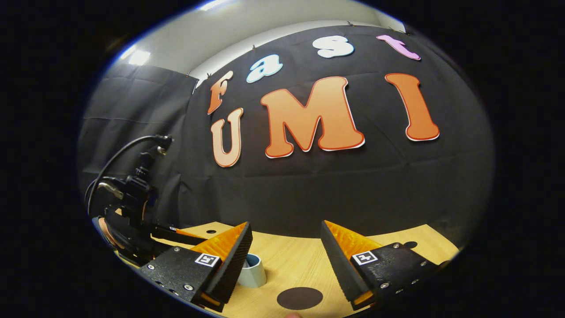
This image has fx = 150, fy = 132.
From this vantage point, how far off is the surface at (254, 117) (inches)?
roughly 22.4 in
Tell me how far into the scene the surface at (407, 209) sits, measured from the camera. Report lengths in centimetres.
roughly 33.4 cm
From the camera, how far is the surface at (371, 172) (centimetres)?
roughly 38.0 cm
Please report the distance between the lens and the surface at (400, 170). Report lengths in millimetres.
roughly 336 mm
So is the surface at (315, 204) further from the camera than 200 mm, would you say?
yes
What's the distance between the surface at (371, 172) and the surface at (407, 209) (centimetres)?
roughly 19.1 cm
